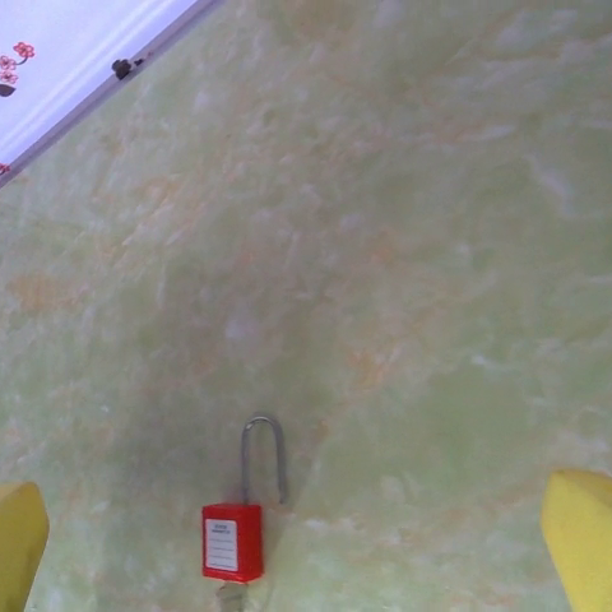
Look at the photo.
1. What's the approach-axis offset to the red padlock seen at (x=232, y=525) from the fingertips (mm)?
165
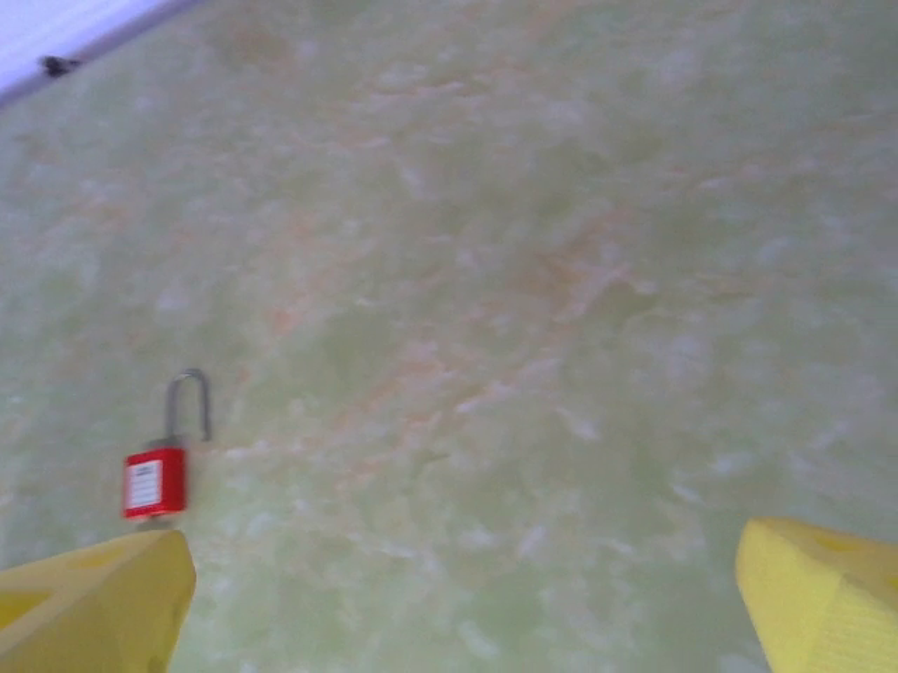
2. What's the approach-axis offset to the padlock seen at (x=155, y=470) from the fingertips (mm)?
244
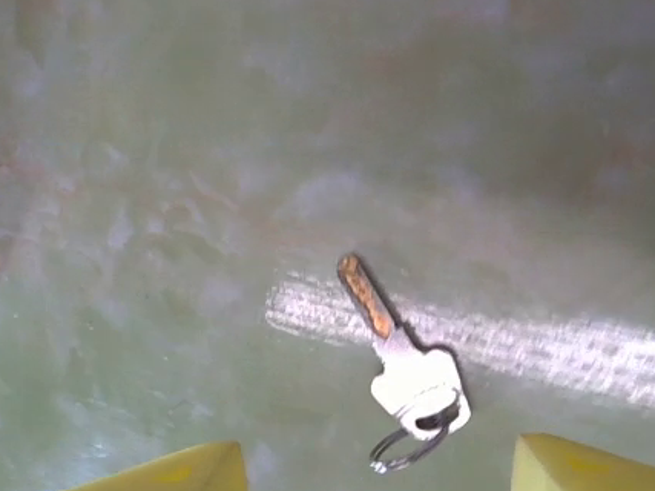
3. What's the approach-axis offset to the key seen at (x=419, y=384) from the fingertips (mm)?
58
